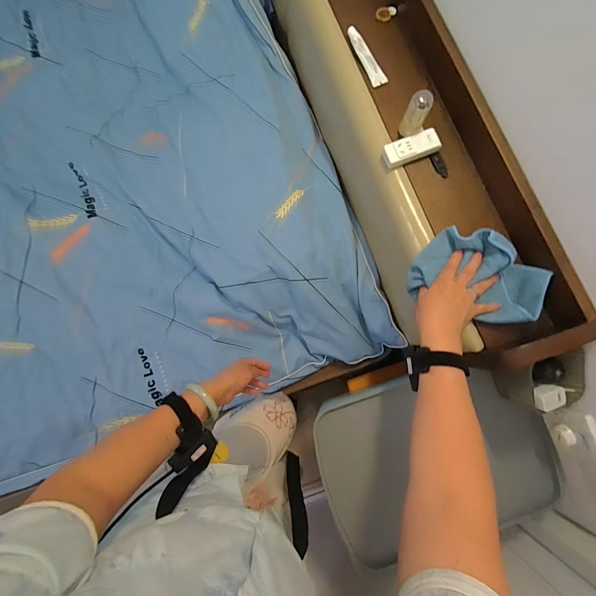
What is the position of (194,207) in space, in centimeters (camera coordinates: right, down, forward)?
(-24.7, -21.7, 72.3)

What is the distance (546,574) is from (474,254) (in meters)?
0.629

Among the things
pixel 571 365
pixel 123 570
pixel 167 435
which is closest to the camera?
pixel 123 570

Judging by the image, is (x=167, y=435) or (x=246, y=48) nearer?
(x=167, y=435)

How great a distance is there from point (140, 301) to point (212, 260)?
24.5 centimetres

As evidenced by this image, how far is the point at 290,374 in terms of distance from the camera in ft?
2.476

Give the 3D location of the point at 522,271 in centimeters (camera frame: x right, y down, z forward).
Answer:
(35.3, -4.2, 47.5)

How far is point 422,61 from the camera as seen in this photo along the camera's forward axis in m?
0.564

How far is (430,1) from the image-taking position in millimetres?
516

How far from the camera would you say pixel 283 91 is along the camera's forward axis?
0.754 metres

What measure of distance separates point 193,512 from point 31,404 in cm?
65.6

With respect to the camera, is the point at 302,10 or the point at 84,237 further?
the point at 84,237

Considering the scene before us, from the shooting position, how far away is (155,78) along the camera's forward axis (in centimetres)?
84.4

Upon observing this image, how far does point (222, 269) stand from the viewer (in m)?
0.696

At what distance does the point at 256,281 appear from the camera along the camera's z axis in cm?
68.0

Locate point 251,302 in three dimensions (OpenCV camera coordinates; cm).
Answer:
(-10.7, 1.0, 69.8)

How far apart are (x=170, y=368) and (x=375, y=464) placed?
519 millimetres

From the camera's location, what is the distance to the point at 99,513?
0.328 m

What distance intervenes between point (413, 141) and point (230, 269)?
44.1 centimetres

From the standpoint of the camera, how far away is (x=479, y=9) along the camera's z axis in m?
0.455

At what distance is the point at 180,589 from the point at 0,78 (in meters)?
1.367

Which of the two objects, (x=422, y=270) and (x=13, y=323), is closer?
(x=422, y=270)

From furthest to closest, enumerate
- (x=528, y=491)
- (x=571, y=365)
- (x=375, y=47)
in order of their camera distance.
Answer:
1. (x=528, y=491)
2. (x=375, y=47)
3. (x=571, y=365)
